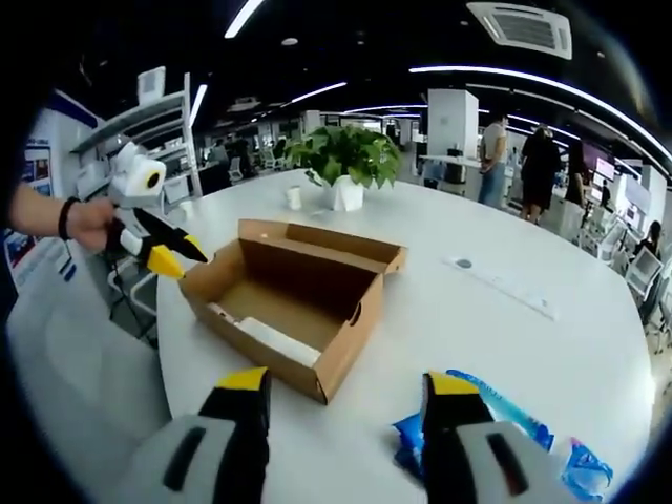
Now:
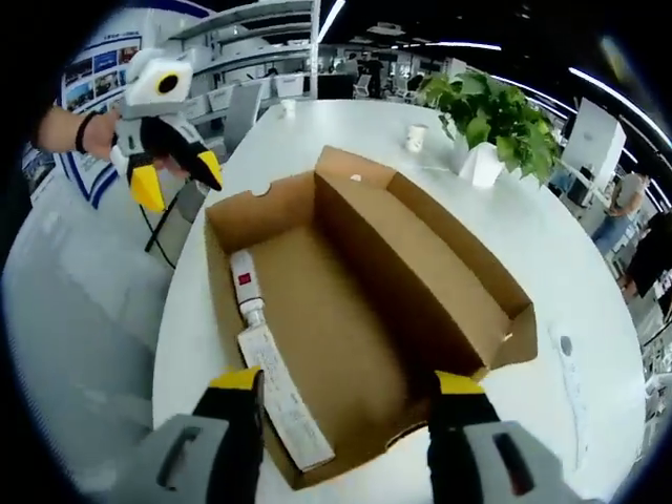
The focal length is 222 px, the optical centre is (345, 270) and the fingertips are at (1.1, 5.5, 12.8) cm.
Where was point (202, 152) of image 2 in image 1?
[185, 236]
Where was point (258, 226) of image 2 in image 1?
[216, 282]
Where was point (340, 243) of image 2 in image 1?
[272, 276]
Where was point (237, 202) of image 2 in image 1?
[198, 269]
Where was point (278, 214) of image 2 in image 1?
[226, 271]
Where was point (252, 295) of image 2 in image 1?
[234, 320]
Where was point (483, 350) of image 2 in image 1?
[375, 270]
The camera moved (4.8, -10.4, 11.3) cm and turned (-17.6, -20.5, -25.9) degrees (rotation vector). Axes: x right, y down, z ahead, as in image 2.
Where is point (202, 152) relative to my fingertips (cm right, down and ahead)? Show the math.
Same point in image 1: (185, 236)
Lens distortion: too large to triangulate
Depth ≈ 16.7 cm
Right of the camera ≈ -14.6 cm
Down from the camera ≈ -12.0 cm
Offset = (right, down, depth) − fingertips = (-14.6, -12.0, 16.7) − (1.1, 5.5, 12.8) = (-15.7, -17.5, 3.9) cm
Is that point where the fingertips would close? no
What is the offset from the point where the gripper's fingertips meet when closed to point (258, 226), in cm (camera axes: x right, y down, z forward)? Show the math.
Same point in image 1: (216, 282)
Lens distortion: too large to triangulate
Depth ≈ 28.1 cm
Right of the camera ≈ -11.8 cm
Down from the camera ≈ -6.0 cm
Offset = (right, down, depth) − fingertips = (-11.8, -6.0, 28.1) − (1.1, 5.5, 12.8) = (-12.9, -11.5, 15.3) cm
Is that point where the fingertips would close? no
